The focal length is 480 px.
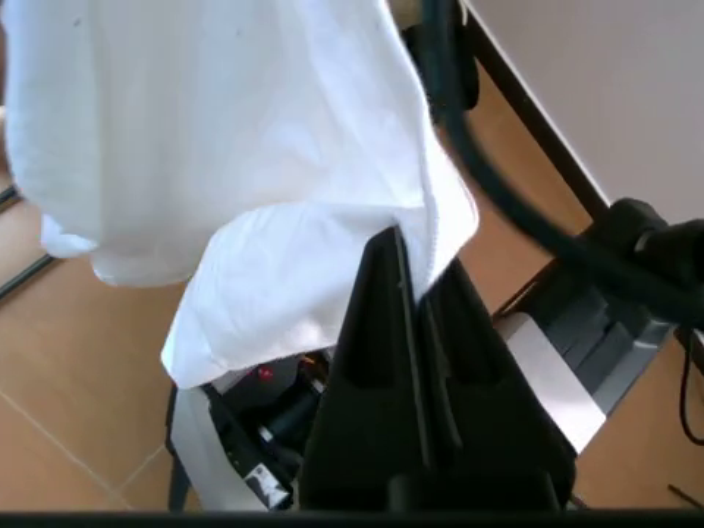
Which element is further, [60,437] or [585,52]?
[585,52]

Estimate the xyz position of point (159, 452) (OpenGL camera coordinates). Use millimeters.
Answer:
(-466, -457, -1165)

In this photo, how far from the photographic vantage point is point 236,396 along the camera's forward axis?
3.316ft

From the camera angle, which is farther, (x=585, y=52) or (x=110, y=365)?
(x=585, y=52)

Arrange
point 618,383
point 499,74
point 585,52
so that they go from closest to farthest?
1. point 618,383
2. point 585,52
3. point 499,74

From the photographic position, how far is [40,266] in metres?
1.116

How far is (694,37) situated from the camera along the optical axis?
1.141 metres

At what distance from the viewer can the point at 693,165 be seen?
134.0 centimetres

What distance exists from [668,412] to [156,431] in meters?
1.787

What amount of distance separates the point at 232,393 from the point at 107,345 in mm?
375

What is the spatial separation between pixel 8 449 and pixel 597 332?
121.4 cm

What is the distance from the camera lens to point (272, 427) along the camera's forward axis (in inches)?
42.29

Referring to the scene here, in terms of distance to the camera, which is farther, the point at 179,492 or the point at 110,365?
the point at 110,365

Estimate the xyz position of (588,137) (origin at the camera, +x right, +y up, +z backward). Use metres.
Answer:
(0.777, 0.417, -1.536)

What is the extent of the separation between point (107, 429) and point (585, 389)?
1.087 m

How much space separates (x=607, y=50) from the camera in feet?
4.314

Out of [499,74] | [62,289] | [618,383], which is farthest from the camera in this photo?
[499,74]

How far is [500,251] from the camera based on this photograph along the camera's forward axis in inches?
62.56

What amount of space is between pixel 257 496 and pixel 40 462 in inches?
19.58

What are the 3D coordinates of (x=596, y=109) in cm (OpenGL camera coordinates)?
(76.0, 48.3, -145.6)

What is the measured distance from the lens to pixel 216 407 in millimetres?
980

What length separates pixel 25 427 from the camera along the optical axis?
108.1 centimetres

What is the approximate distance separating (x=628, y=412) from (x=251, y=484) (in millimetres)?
1405
